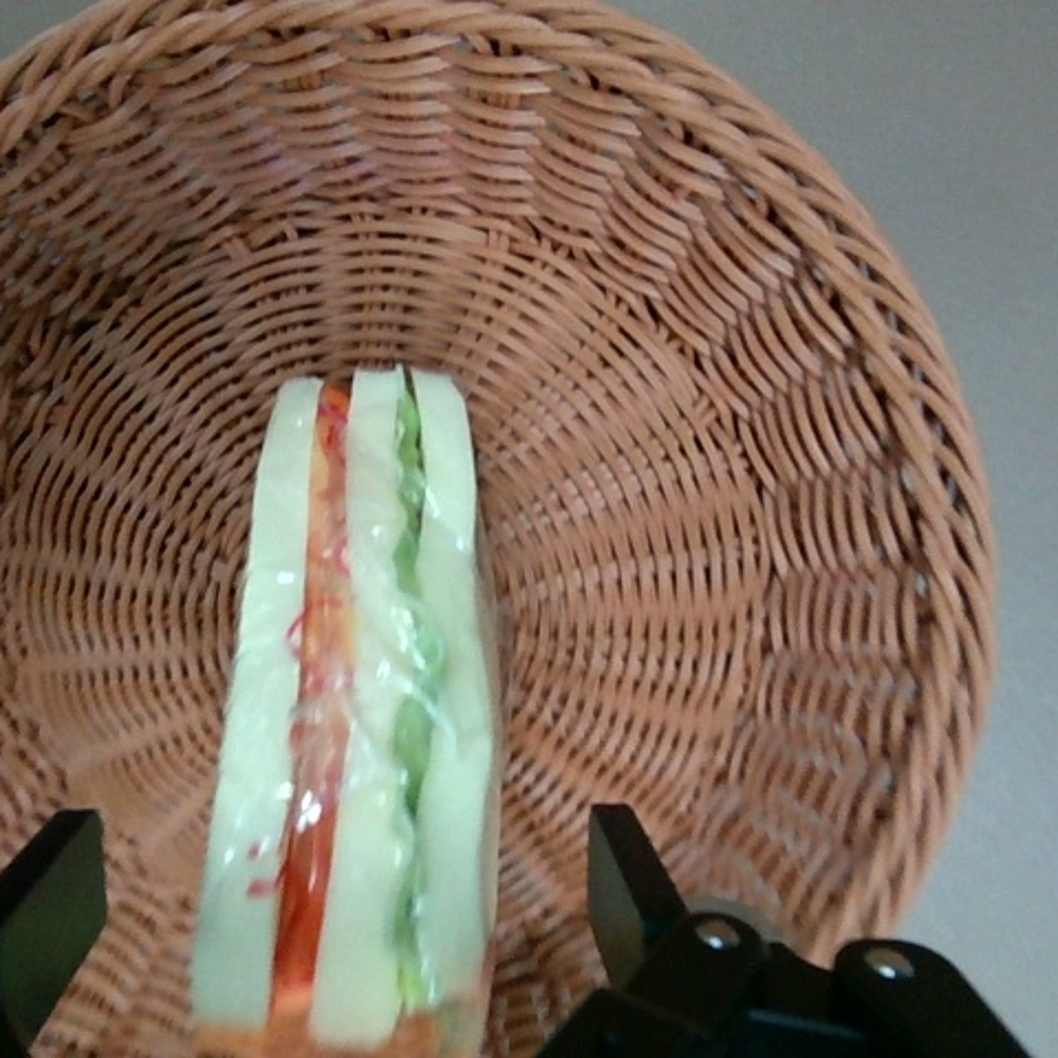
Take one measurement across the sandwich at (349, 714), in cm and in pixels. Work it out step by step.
Physical size ≈ 5.1 cm
Endpoints: (227, 703), (499, 728)
Apparent size = √((499 − 227)² + (728 − 703)²) = 273 px
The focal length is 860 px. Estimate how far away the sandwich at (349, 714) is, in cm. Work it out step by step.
Distance = focal length × physical size ÷ apparent size = 860 × 5.1 ÷ 273 = 16.1 cm
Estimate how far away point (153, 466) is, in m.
0.237
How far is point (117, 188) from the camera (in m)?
0.211
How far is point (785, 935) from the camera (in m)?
0.206
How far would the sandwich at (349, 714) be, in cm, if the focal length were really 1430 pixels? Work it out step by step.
Distance = focal length × physical size ÷ apparent size = 1430 × 5.1 ÷ 273 = 26.7 cm
